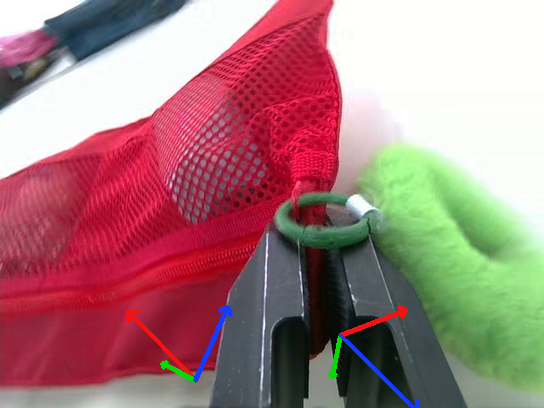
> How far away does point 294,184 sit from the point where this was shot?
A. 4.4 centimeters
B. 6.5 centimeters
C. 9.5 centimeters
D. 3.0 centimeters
C
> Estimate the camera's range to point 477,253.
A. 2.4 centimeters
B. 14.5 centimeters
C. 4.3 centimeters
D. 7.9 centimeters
D
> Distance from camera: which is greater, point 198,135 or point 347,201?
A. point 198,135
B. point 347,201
A
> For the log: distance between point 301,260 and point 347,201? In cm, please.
2.5 centimeters.
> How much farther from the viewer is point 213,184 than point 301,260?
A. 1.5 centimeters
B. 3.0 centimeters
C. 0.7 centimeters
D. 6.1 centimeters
D
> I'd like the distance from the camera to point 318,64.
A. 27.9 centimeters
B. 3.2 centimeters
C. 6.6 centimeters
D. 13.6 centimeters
D
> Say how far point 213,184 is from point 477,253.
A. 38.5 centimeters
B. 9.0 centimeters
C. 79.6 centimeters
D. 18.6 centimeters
B
